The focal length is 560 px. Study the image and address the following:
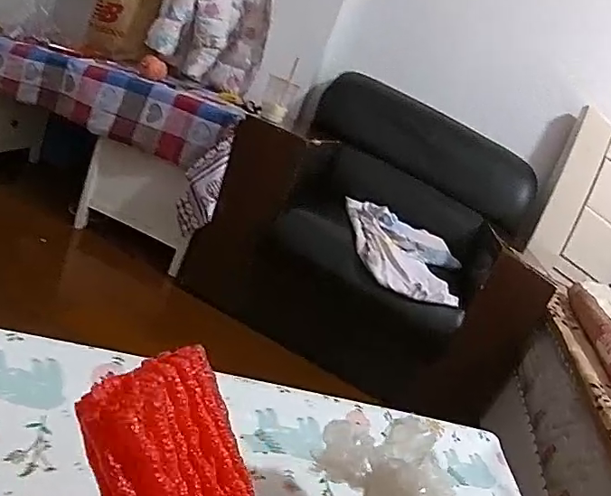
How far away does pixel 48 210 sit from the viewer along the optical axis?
67.25 inches

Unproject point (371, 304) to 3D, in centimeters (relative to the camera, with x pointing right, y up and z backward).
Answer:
(16.4, -13.3, -136.5)

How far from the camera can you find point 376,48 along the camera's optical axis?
197.7 centimetres

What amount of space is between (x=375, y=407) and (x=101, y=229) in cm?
150.6

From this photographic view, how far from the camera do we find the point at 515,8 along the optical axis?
72.80 inches

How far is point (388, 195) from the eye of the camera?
1780 mm

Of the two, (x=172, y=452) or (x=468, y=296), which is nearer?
(x=172, y=452)

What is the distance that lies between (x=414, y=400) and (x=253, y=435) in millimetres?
1170

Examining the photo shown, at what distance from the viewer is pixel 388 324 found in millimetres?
1368

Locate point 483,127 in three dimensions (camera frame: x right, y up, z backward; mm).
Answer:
(666, 461, -1963)

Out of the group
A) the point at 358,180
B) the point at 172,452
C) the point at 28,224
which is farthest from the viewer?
the point at 358,180

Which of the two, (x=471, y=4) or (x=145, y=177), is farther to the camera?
(x=471, y=4)

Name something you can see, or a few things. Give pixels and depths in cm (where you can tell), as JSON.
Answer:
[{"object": "red foam net", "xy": [173, 475]}, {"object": "checked cloth", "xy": [75, 79], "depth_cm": 149.1}]

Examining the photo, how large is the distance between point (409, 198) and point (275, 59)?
0.69 metres

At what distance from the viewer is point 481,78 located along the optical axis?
1.93 metres

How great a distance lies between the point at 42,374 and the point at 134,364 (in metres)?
0.06

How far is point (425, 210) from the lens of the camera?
1.77 meters

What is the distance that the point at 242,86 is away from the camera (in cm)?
191.1
